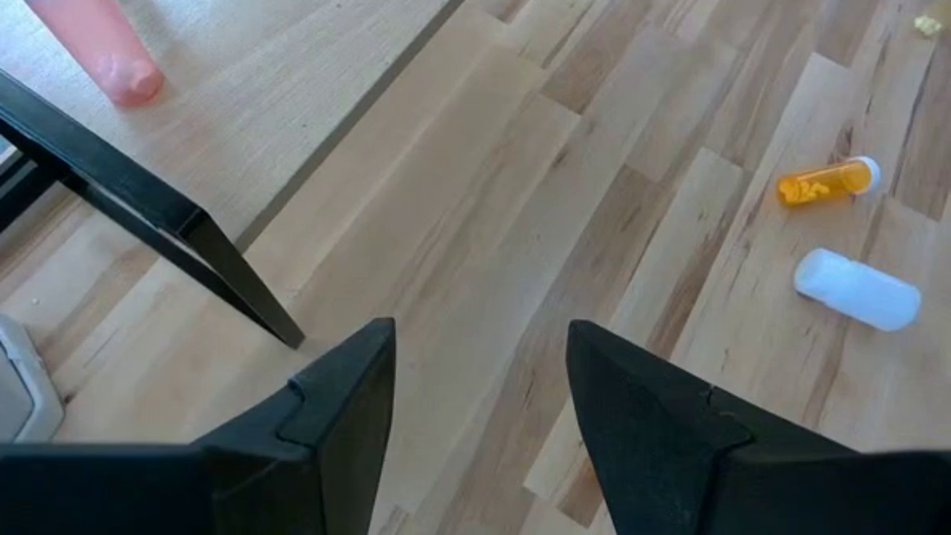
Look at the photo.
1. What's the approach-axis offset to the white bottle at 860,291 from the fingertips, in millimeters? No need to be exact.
205 millimeters
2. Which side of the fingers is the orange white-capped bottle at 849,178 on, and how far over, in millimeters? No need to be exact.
281 millimeters right
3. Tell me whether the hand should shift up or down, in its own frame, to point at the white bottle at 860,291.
down
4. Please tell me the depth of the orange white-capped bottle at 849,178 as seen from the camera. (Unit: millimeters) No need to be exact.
368 millimeters
